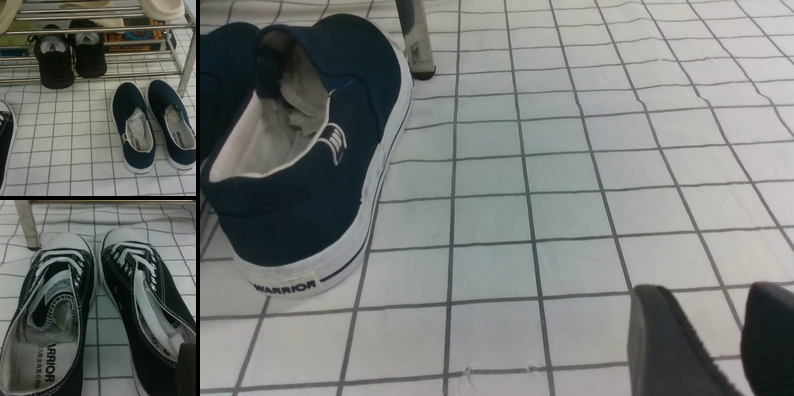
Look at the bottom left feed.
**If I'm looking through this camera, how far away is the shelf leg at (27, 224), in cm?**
38.2

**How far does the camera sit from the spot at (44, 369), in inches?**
9.3

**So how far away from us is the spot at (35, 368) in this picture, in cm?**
23.5

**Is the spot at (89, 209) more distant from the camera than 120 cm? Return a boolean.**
False

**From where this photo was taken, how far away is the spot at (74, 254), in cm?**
29.8

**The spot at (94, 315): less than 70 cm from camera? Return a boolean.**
True

